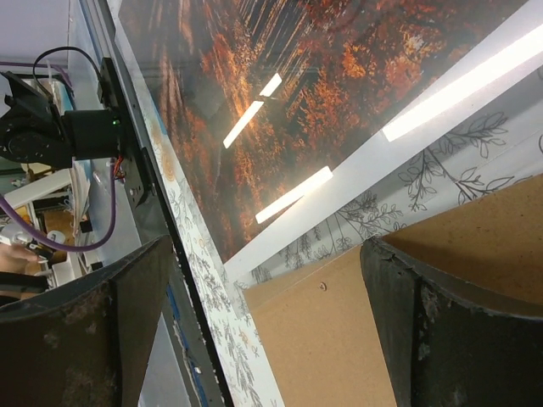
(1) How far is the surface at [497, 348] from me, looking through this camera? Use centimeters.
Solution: 6.1 centimeters.
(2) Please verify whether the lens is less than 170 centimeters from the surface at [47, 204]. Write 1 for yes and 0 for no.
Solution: 0
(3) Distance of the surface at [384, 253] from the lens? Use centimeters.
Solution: 12.1 centimeters.
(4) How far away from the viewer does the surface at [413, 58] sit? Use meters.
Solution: 0.124 meters.
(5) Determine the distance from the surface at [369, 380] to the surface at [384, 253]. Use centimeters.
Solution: 9.1 centimeters.
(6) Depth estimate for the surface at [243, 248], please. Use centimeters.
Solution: 25.4 centimeters.
